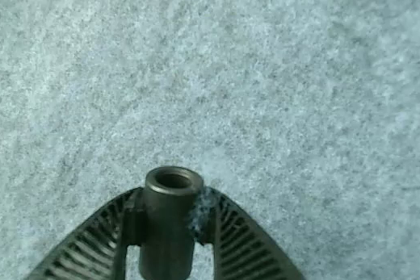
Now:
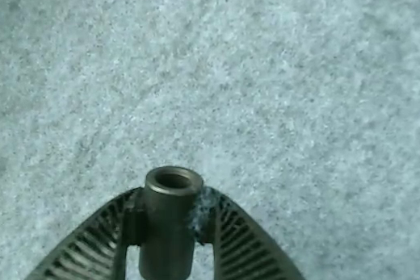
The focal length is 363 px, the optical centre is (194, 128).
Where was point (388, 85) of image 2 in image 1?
[359, 92]
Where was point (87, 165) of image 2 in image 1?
[70, 183]
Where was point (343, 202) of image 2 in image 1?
[321, 209]
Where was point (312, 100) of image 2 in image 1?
[286, 109]
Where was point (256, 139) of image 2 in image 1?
[234, 150]
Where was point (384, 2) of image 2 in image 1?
[352, 9]
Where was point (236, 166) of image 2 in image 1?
[215, 177]
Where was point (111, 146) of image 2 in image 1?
[93, 163]
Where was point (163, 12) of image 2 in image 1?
[139, 28]
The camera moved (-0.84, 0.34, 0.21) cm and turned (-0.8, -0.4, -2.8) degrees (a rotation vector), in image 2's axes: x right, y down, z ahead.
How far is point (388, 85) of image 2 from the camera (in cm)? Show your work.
In image 1: (359, 92)
Lens distortion: small
With the camera's turn undone = (359, 92) rotated by (0.8, 0.4, 2.8) degrees = (364, 95)
Shift in x = 364 - 388 = -24 px
Pixels from centre = 364 - 194 = 170 px
Depth = (focal length × move right - pixels from centre × move ahead) / shift = (363 × (-0.84) - 170 × 0.21) / (-24) = (-304.92 - 35.7) / (-24) = -340.62 / (-24) = 14.2 cm
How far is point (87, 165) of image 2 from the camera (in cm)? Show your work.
In image 1: (70, 183)
Lens distortion: small
With the camera's turn undone = (70, 183) rotated by (0.8, 0.4, 2.8) degrees = (71, 172)
Shift in x = 71 - 87 = -16 px
Pixels from centre = 71 - 194 = -123 px
Depth = (focal length × move right - pixels from centre × move ahead) / shift = (363 × (-0.84) - (-123) × 0.21) / (-16) = (-304.92 - (-25.83)) / (-16) = -279.09 / (-16) = 17.4 cm
